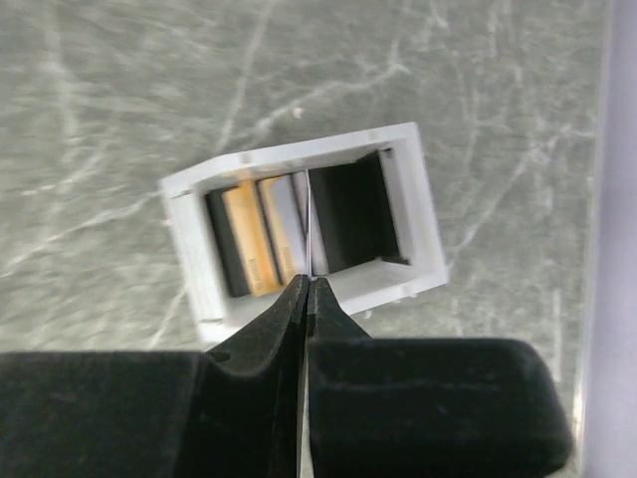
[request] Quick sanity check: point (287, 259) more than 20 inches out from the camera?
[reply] no
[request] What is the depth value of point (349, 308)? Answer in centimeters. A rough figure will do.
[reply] 27 centimeters
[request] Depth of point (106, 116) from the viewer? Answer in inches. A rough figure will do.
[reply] 11 inches
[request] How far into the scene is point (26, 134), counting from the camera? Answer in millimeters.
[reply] 276 millimeters
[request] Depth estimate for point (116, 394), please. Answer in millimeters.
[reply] 31 millimeters
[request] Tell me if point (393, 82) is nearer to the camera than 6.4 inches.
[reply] no
